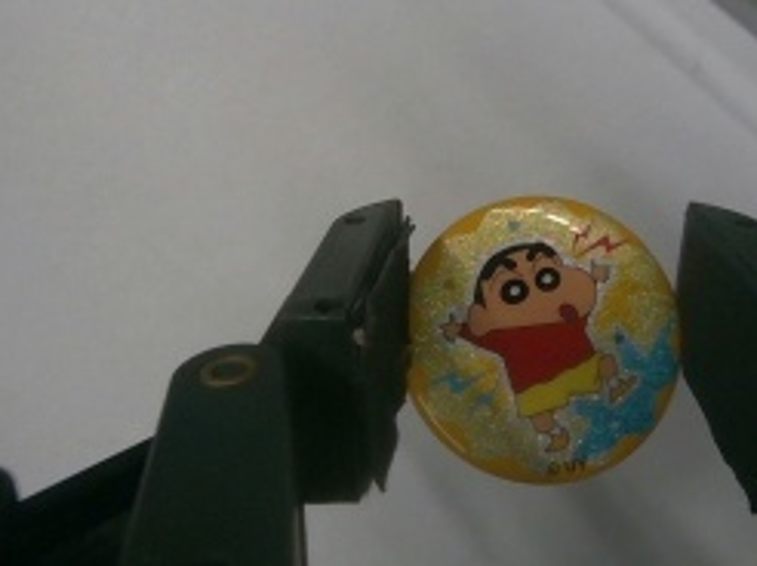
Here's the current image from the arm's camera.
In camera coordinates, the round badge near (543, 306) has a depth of 0.087 m.
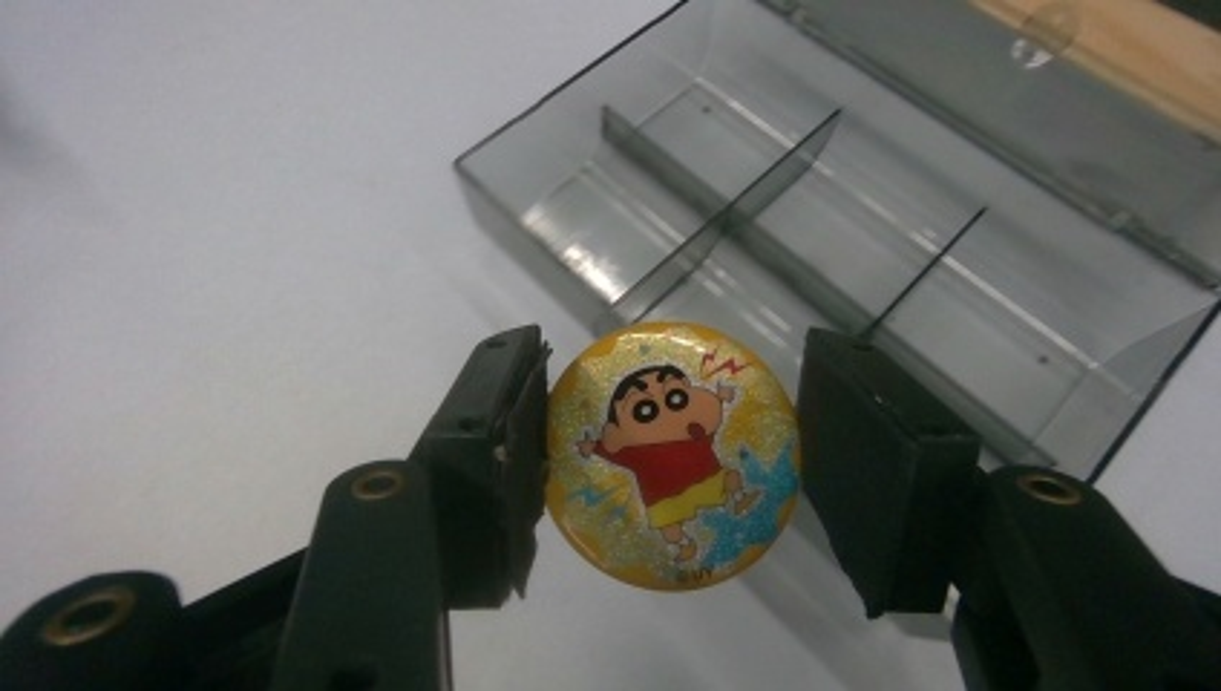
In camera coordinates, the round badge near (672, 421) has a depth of 0.087 m.
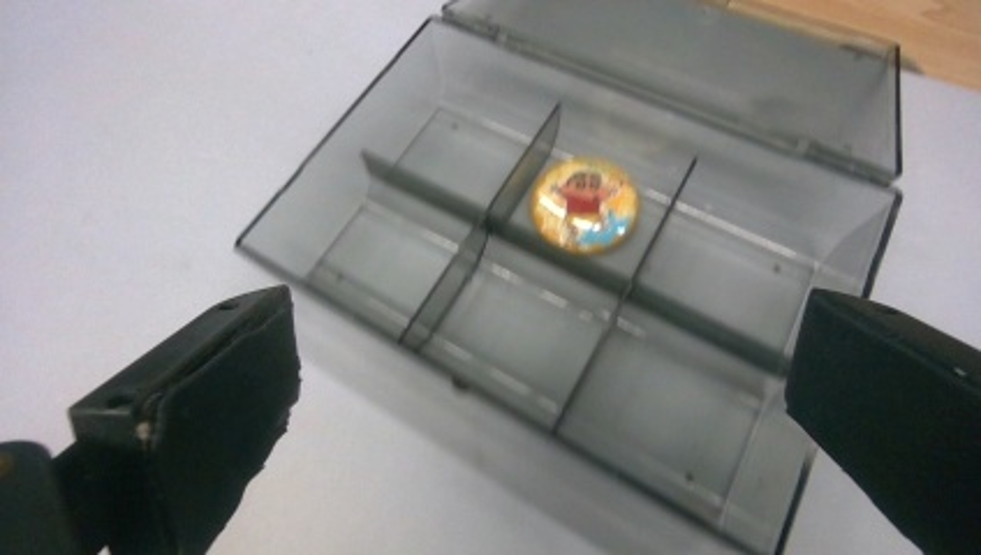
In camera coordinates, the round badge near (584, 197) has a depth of 0.208 m.
